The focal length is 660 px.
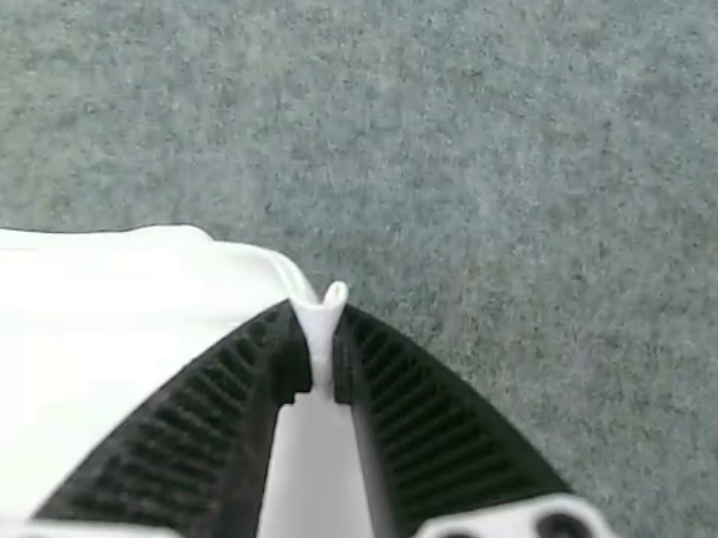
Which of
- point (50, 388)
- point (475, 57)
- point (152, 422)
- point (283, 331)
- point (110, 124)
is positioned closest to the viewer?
point (152, 422)

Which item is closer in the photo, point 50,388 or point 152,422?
point 152,422

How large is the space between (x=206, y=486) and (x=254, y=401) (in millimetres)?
20

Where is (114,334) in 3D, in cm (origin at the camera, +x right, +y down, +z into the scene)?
(-5.7, 1.5, 15.7)

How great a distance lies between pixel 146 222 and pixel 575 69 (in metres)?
0.14

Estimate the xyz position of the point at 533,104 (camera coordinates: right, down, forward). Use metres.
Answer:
(0.054, -0.052, 0.204)

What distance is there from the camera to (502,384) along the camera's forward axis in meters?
0.18

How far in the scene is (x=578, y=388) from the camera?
0.601 ft

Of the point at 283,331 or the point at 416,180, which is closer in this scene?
the point at 283,331

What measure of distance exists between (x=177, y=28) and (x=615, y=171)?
0.457 feet

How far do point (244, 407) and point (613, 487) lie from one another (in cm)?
11.8

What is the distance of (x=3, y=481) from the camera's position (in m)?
0.15

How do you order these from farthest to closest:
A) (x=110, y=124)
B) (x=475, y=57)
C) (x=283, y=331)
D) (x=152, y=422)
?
1. (x=475, y=57)
2. (x=110, y=124)
3. (x=283, y=331)
4. (x=152, y=422)

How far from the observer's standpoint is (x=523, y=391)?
0.594 feet

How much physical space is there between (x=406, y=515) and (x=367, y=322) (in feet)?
0.16

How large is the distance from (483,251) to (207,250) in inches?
3.05

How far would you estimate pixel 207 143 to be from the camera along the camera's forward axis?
0.19 metres

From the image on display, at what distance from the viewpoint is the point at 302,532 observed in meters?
0.15

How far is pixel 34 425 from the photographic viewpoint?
0.492 ft

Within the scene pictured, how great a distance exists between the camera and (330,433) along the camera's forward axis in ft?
0.51

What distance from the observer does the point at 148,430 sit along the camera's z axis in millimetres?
97

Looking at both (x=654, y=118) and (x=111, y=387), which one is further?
(x=654, y=118)

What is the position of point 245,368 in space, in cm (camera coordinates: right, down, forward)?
(-1.9, 1.7, 11.4)
